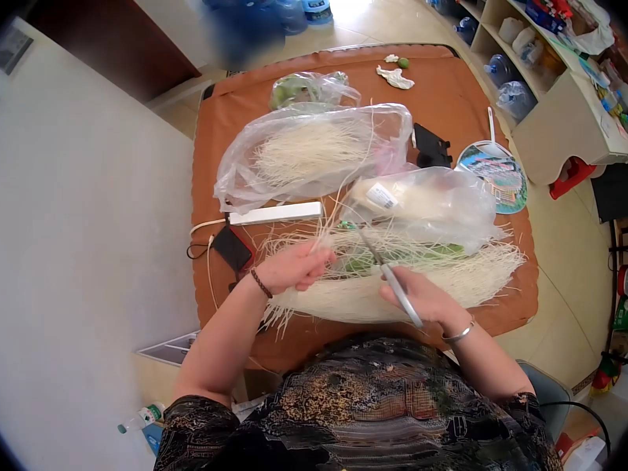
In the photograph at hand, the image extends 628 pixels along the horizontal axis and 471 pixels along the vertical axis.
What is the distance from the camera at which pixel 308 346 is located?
556mm

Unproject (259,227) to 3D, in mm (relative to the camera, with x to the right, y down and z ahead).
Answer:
(-138, -20, 610)

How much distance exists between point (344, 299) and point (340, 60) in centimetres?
69.5

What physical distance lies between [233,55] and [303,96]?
83.53 inches

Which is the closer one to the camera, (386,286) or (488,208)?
(386,286)

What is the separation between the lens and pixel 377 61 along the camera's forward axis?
609 millimetres

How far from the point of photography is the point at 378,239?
499mm

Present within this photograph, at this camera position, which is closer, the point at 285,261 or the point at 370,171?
the point at 285,261

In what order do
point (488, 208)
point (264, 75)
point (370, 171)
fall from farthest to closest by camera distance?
point (264, 75) → point (370, 171) → point (488, 208)

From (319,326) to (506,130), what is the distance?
5.800ft

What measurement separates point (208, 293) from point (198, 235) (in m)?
0.164

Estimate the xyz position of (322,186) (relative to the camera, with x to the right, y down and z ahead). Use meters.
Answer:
(0.019, -0.113, 0.557)

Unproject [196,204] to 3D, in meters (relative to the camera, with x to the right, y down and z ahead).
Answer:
(-0.337, -0.088, 0.634)

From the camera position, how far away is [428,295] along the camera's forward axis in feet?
1.019

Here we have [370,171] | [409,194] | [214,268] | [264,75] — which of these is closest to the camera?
[409,194]

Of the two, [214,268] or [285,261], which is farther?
[214,268]

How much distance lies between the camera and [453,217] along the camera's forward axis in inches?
17.48

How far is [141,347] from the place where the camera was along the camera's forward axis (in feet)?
2.301

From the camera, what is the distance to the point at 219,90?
70.8 cm

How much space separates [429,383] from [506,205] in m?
0.520

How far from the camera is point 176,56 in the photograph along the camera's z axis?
146.5 cm

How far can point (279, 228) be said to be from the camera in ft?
1.946

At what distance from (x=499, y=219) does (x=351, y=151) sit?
1.436 ft
